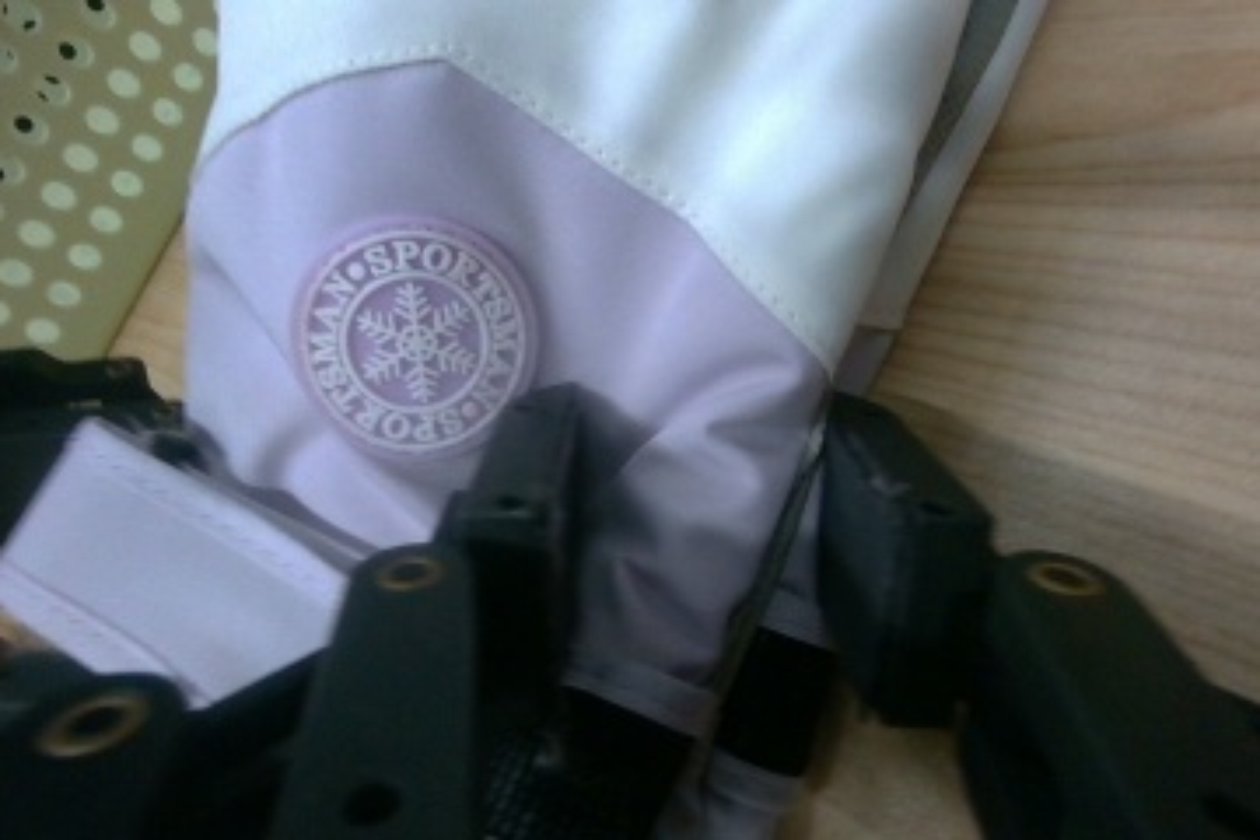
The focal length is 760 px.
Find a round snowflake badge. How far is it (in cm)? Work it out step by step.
Position in the image: (418, 313)
Opposite edges: (299, 337), (533, 337)
Size in pixels = 533 - 299 = 234 px
Physical size ≈ 2.9 cm
Depth = focal length · physical size / size in pixels = 760 · 2.9 / 234 = 9.4 cm
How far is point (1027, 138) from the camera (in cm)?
11.6
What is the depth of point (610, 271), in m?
0.09
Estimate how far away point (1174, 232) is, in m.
0.10
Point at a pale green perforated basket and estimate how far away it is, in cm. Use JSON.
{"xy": [40, 124], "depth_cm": 24.6}
